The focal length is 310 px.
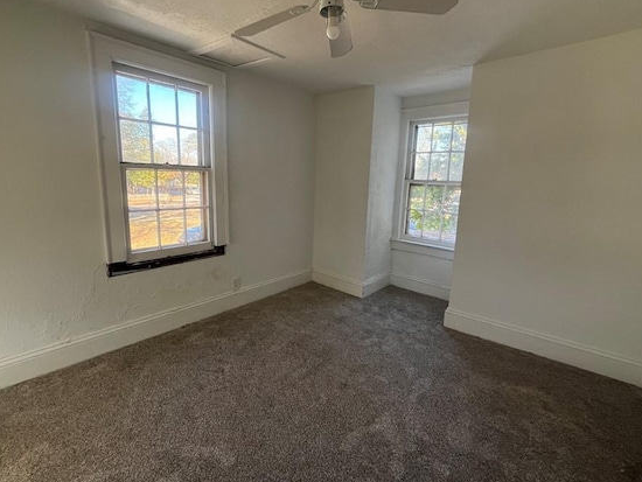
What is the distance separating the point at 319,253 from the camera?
3847 millimetres

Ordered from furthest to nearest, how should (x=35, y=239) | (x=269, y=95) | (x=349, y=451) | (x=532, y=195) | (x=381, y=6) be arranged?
(x=269, y=95) → (x=532, y=195) → (x=35, y=239) → (x=349, y=451) → (x=381, y=6)

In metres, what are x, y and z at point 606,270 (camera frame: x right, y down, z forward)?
(1.92, 0.19, 2.15)

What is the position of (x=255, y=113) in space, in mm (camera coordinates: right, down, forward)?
(-641, -1239, 2950)

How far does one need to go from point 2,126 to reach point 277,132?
207 cm

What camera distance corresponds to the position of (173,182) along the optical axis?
8.21ft

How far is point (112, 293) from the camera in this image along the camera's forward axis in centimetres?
227

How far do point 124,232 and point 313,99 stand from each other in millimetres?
2429

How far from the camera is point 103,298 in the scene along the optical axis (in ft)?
7.32

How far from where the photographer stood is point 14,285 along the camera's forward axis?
1.86 meters

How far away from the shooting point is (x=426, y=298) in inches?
139

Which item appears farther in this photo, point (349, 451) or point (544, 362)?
point (544, 362)

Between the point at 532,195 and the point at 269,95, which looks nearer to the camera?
the point at 532,195

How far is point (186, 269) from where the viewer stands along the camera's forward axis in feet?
8.78

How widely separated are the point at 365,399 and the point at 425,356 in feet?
2.32

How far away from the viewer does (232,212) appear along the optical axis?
2.96 m

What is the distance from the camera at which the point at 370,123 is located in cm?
318

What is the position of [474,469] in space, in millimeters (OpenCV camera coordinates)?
(709, 1055, 1509)

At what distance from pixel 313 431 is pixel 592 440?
1.45 m

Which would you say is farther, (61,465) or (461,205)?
(461,205)

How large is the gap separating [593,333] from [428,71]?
7.75ft

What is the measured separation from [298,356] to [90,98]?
7.40 feet

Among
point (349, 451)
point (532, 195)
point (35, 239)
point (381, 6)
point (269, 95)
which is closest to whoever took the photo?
point (381, 6)
